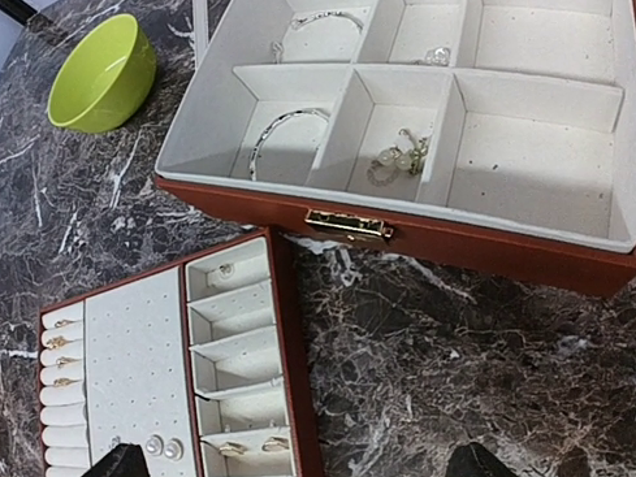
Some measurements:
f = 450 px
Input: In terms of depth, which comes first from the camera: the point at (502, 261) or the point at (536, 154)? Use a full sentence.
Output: From the camera's viewpoint, the closer of the point at (502, 261) and the point at (536, 154) is the point at (502, 261).
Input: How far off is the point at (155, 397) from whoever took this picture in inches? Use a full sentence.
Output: Relative to the camera, the point at (155, 397) sits at a depth of 9.0 in.
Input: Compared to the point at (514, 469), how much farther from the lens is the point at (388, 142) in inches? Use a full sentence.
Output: From the camera, the point at (388, 142) is more distant than the point at (514, 469) by 2.7 in.
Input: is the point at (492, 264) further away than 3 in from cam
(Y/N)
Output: Y
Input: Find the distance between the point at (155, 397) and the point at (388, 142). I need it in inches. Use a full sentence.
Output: The point at (155, 397) and the point at (388, 142) are 7.5 in apart.
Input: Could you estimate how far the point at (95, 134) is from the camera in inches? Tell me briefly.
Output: The point at (95, 134) sits 14.6 in from the camera.
